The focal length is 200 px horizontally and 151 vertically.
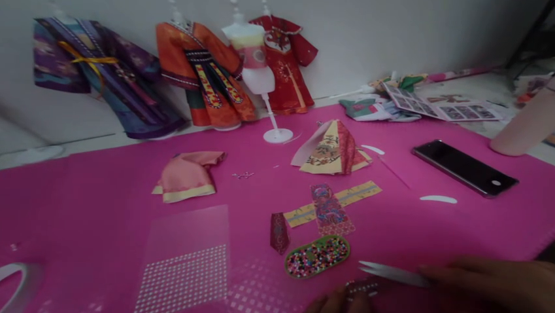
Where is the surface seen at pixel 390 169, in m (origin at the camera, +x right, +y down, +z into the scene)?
(0.197, 0.029, 0.321)

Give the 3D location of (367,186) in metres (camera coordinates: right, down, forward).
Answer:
(0.143, 0.063, 0.298)

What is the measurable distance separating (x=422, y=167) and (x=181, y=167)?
40.3cm

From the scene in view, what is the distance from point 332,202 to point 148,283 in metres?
0.233

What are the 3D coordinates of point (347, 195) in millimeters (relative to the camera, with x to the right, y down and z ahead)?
(105, 78, 291)

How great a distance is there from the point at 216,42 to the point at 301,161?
0.302 m

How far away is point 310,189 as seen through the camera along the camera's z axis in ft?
1.032

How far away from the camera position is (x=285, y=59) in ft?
1.516

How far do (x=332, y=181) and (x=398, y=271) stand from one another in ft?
0.593

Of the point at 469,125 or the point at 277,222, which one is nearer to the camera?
the point at 277,222

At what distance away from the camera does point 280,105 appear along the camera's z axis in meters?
0.516

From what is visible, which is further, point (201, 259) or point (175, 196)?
point (175, 196)

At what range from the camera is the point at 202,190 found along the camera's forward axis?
34.0 centimetres

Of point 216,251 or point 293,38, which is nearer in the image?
point 216,251

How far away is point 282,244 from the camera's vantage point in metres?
0.249

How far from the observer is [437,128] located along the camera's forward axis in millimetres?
409

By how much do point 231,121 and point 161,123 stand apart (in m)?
0.128

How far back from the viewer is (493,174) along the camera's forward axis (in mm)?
263

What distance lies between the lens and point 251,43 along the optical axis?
301 mm

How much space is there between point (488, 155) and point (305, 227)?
387 mm

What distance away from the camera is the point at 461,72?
63.9cm
